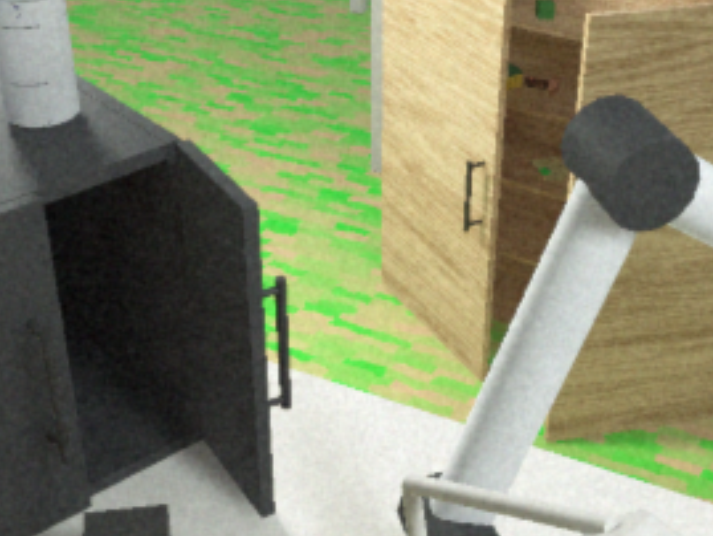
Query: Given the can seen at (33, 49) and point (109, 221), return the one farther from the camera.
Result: point (109, 221)
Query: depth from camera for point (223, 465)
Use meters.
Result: 1.21 m
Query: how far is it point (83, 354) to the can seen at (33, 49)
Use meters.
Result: 0.41 m
